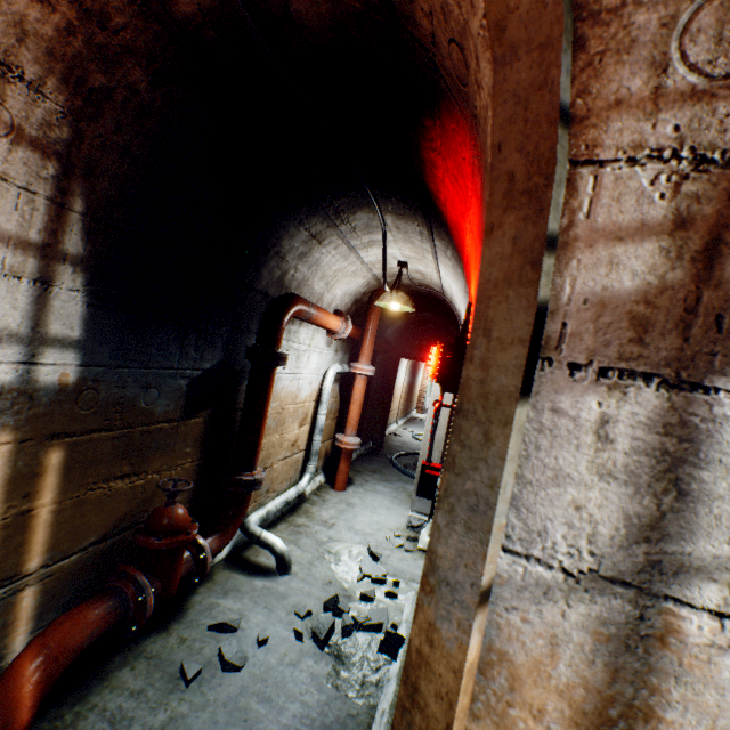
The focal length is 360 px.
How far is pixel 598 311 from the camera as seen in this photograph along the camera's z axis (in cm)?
60

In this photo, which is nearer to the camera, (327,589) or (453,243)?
(453,243)

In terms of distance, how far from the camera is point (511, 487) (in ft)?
2.08

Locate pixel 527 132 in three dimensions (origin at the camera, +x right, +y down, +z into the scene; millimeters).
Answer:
(287, -409, 644)

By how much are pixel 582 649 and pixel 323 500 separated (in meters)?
4.47

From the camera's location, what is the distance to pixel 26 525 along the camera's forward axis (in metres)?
1.62

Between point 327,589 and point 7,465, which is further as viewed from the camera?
point 327,589

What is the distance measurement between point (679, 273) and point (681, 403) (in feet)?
0.66

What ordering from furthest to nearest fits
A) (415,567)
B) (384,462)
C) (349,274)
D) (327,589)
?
(384,462) → (349,274) → (415,567) → (327,589)

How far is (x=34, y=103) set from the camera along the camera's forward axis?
4.24 ft

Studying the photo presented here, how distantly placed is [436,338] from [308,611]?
634 centimetres

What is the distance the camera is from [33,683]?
1.59 meters

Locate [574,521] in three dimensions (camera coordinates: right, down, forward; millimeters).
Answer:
(339, 254, 591)

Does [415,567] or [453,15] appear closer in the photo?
[453,15]

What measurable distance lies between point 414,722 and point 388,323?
21.9ft

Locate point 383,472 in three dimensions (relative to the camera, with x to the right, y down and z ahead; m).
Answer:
(0.34, 1.92, 6.51)

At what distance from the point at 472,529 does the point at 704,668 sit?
365 millimetres

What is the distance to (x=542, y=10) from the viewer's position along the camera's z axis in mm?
597

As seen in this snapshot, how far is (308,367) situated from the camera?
4266mm

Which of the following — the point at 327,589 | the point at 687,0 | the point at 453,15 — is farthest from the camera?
the point at 327,589

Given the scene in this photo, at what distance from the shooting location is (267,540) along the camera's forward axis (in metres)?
3.09

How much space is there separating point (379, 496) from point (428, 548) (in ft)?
15.7

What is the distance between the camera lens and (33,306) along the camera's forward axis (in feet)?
4.87
